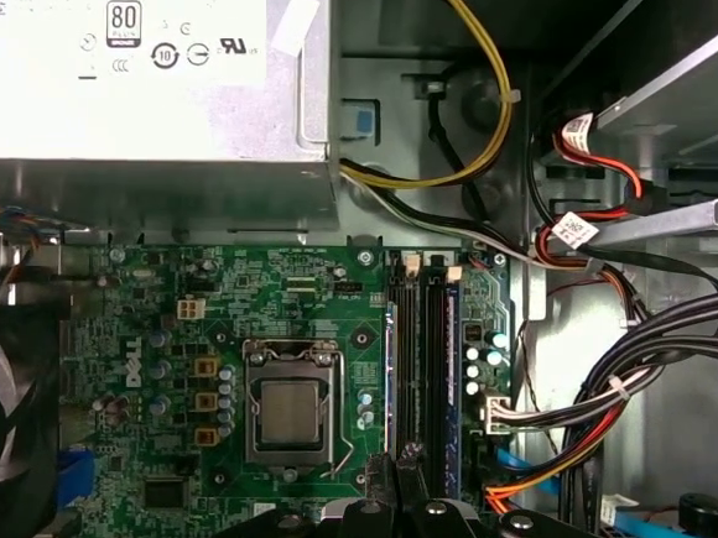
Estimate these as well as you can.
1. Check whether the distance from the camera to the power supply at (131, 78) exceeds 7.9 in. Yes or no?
No.
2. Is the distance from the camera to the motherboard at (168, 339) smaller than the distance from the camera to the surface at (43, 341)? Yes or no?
No.
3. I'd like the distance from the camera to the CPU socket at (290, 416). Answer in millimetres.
254 mm.
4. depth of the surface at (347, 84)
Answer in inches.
11.0 in.
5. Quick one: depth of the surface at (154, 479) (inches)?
10.1 in.
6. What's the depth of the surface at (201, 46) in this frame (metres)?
0.124 m.
